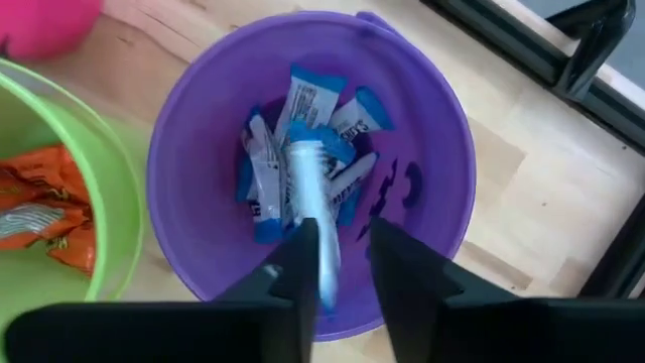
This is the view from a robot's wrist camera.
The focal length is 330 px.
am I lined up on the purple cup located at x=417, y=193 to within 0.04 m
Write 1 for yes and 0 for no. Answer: 0
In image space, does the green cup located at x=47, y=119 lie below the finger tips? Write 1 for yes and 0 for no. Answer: 0
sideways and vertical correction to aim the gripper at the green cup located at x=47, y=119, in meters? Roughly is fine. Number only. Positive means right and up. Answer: -0.12, 0.03
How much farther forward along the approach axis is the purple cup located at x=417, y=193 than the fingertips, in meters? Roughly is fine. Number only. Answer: 0.08
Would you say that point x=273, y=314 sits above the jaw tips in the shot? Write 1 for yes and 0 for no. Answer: 0
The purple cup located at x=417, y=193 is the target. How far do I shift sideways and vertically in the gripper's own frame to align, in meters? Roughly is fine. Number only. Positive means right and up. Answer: 0.05, -0.02
